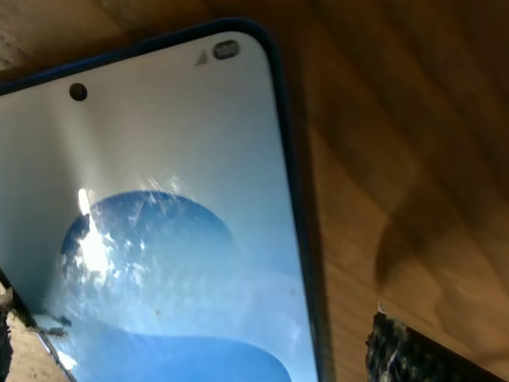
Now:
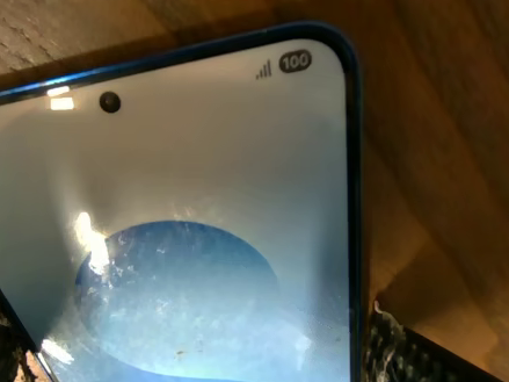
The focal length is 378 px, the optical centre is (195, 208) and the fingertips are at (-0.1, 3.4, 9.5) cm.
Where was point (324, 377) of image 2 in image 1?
[285, 329]
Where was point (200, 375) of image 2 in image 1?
[177, 333]
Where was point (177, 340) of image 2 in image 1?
[154, 301]
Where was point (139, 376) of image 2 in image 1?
[124, 337]
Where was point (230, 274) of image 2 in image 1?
[194, 237]
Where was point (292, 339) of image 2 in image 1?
[255, 295]
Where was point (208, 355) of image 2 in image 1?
[182, 314]
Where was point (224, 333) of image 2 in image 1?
[194, 292]
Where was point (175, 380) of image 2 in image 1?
[156, 338]
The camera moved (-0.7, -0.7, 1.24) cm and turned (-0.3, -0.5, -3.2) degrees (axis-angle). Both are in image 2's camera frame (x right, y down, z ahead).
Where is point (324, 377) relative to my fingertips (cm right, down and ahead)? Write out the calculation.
Same point in image 1: (285, 329)
Lens distortion: small
Without the rotation = (285, 329) rotated by (0.3, 0.5, 3.2) degrees = (281, 332)
Shift in y = 332 − 377 = -45 px
Pixels from centre = 332 − 208 = 124 px
Depth = (focal length × move down − pixels from centre × move ahead) ÷ shift = (378 × (-0.7) − 124 × 1.24) ÷ (-45) = (-264.6 − 153.76) ÷ (-45) = -418.36 ÷ (-45) = 9.3 cm
Right of the camera = (x − centre x) × depth ÷ focal length = (324 − 195) × 9.3 ÷ 378 = 3.2 cm
Down from the camera = (y − centre y) × depth ÷ focal length = (377 − 208) × 9.3 ÷ 378 = 4.2 cm
From the fingertips = (right, down, depth) − fingertips = (3.2, 4.2, 9.3) − (-0.1, 3.4, 9.5) = (3.3, 0.8, -0.2) cm
Between the fingers? maybe
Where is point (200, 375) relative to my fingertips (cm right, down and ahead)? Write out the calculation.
Same point in image 1: (177, 333)
Lens distortion: small
Without the rotation = (177, 333) rotated by (0.3, 0.5, 3.2) degrees = (173, 330)
Shift in y = 330 − 375 = -45 px
Pixels from centre = 330 − 208 = 122 px
Depth = (focal length × move down − pixels from centre × move ahead) ÷ shift = (378 × (-0.7) − 122 × 1.24) ÷ (-45) = (-264.6 − 151.28) ÷ (-45) = -415.88 ÷ (-45) = 9.2 cm
Right of the camera = (x − centre x) × depth ÷ focal length = (200 − 195) × 9.2 ÷ 378 = 0.1 cm
Down from the camera = (y − centre y) × depth ÷ focal length = (375 − 208) × 9.2 ÷ 378 = 4.1 cm
From the fingertips = (right, down, depth) − fingertips = (0.1, 4.1, 9.2) − (-0.1, 3.4, 9.5) = (0.2, 0.7, -0.3) cm
Between the fingers? yes
